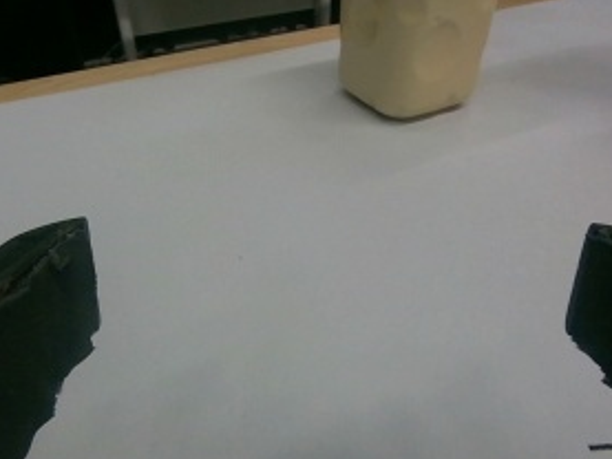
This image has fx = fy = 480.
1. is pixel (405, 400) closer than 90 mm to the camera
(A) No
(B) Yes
A
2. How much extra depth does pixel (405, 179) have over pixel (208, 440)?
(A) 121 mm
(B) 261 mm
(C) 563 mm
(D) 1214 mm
A
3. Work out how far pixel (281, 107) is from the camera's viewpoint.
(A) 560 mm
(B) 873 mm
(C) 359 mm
C
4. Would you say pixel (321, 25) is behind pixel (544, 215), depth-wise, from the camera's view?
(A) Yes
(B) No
A
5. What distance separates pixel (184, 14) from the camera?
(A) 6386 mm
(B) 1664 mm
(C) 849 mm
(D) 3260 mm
B
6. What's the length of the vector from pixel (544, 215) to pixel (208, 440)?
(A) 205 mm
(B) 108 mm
A
